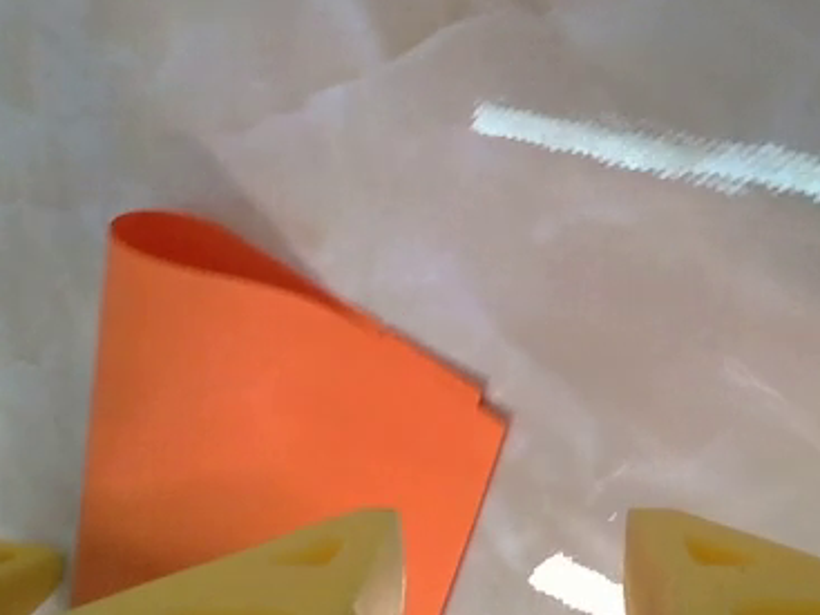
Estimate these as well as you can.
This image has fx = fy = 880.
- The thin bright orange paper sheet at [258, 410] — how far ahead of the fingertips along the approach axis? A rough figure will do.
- around 8 centimeters
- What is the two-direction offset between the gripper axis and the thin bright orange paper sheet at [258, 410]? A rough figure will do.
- left by 5 centimeters / down by 4 centimeters
